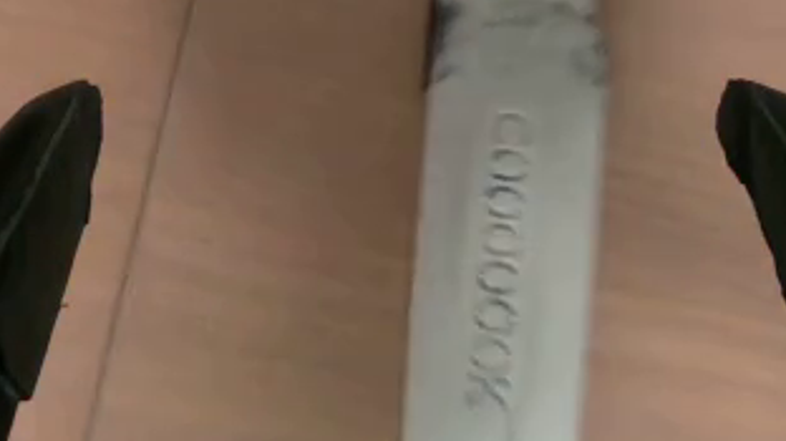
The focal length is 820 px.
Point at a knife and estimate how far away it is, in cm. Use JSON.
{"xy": [522, 298], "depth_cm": 19.6}
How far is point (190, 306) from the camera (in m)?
0.21
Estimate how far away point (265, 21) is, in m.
0.23
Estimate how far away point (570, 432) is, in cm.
19.5
